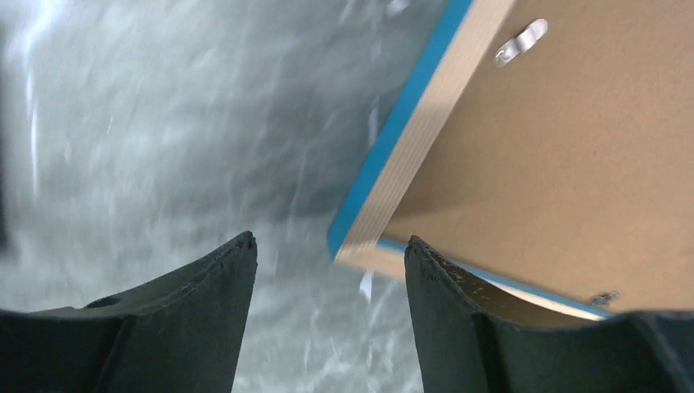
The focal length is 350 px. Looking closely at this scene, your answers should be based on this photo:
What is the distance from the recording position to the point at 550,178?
0.184m

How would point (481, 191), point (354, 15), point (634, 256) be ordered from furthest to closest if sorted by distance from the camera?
point (634, 256) → point (481, 191) → point (354, 15)

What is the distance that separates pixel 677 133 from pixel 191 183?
0.250m

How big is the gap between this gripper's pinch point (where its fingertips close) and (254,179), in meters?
0.045

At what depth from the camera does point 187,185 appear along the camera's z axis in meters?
0.154

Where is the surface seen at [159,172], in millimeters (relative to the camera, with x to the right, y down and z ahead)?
(-79, -11, 149)

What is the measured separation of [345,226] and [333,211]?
1.5 cm

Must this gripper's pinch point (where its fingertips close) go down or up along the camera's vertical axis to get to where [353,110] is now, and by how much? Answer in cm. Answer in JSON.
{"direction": "up", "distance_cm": 5.6}

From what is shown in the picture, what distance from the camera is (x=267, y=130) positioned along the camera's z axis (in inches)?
5.95

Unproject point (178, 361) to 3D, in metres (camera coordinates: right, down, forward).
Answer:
(-0.037, 0.036, 0.078)

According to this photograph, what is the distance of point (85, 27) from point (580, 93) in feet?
0.677

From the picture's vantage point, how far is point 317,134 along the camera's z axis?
0.157 m

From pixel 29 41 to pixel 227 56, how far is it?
6.5 centimetres

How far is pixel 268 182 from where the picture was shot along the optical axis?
162 millimetres

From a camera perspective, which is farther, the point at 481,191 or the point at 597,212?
the point at 597,212

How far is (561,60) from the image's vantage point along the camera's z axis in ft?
0.510

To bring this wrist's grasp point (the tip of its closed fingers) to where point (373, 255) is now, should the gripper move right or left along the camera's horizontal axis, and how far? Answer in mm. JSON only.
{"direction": "right", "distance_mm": 19}

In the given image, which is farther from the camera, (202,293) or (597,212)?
(597,212)

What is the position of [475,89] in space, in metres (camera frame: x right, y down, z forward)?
(0.056, -0.048, 0.153)

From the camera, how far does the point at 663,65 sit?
0.167m

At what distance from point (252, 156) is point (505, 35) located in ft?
0.388

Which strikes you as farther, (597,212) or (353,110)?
(597,212)

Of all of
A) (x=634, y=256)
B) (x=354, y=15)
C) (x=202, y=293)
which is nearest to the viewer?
(x=202, y=293)

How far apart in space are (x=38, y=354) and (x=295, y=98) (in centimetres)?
12.1

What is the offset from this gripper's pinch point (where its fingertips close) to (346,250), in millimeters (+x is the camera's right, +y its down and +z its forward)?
(6, 7, 14)

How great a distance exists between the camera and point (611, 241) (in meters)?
0.216

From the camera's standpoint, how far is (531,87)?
6.22 inches
